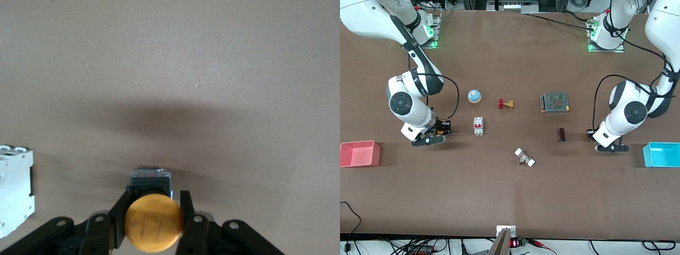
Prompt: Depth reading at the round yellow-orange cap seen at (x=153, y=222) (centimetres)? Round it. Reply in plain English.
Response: Its depth is about 13cm.

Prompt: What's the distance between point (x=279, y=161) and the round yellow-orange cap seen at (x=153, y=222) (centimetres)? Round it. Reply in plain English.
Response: About 14cm.

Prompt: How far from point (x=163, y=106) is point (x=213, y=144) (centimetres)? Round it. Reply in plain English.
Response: Estimated: 6cm.

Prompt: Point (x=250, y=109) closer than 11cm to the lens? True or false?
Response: False.

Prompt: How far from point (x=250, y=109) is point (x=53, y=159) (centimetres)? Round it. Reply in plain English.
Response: It comes to 21cm.

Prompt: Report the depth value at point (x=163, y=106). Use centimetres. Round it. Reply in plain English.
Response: Roughly 20cm from the viewpoint.

